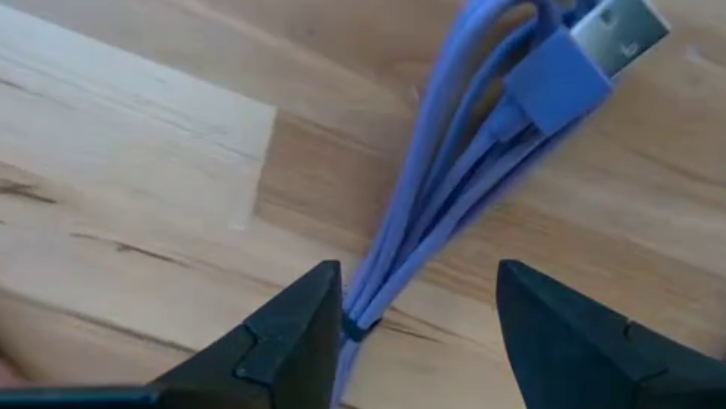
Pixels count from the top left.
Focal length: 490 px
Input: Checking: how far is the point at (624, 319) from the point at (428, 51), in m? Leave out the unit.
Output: 0.064
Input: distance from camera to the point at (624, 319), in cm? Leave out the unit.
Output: 7.4
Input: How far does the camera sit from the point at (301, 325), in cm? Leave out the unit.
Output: 7.4
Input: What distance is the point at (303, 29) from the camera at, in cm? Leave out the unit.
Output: 10.4
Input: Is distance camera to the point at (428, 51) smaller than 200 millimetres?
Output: yes
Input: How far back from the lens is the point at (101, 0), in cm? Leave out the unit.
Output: 10.8
